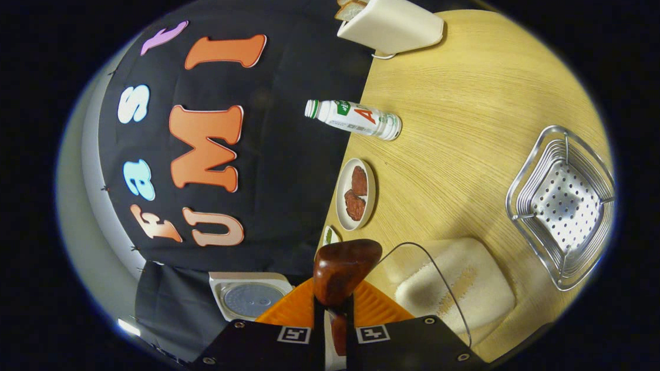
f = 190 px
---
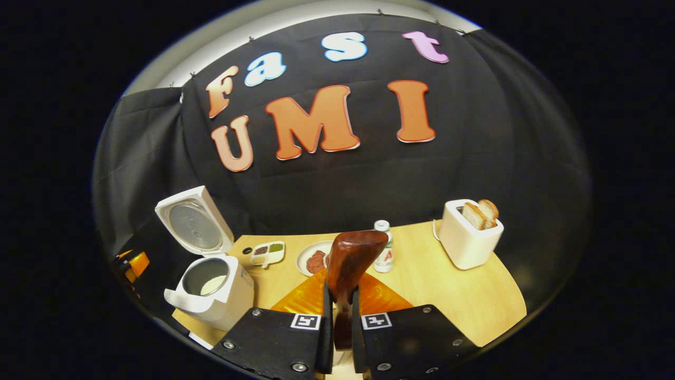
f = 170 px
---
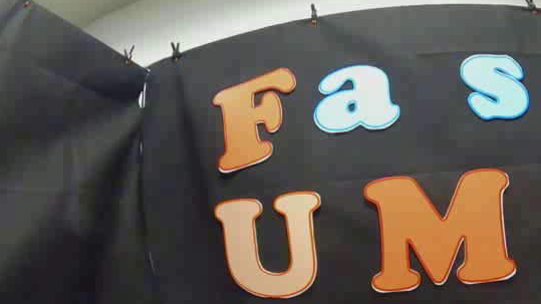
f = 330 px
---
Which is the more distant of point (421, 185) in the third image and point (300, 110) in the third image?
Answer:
Measured from the camera, the farther of point (421, 185) in the third image and point (300, 110) in the third image is point (300, 110) in the third image.
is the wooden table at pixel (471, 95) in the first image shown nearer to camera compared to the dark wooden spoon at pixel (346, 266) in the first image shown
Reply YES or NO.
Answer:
NO.
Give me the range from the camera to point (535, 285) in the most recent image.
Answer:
From where the picture was taken, point (535, 285) in the most recent image is about 0.470 meters away.
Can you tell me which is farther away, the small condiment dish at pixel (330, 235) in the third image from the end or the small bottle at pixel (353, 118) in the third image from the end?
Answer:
Of the small condiment dish at pixel (330, 235) in the third image from the end and the small bottle at pixel (353, 118) in the third image from the end, the one farther from the camera is the small condiment dish.
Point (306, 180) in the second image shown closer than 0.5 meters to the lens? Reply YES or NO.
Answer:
NO.
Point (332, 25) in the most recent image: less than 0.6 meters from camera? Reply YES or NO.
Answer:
NO.
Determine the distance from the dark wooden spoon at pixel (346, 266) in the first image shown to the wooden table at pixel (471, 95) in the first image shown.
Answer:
Between the dark wooden spoon at pixel (346, 266) in the first image shown and the wooden table at pixel (471, 95) in the first image shown, the distance is 0.285 meters.
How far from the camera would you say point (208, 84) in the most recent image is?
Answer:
From the lens, point (208, 84) in the most recent image is about 1.191 meters away.
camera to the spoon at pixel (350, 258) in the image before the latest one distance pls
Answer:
Measured from the camera, the spoon at pixel (350, 258) in the image before the latest one is 0.082 meters away.
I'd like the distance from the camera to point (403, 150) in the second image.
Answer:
Along the camera's viewing axis, point (403, 150) in the second image is 0.623 meters out.
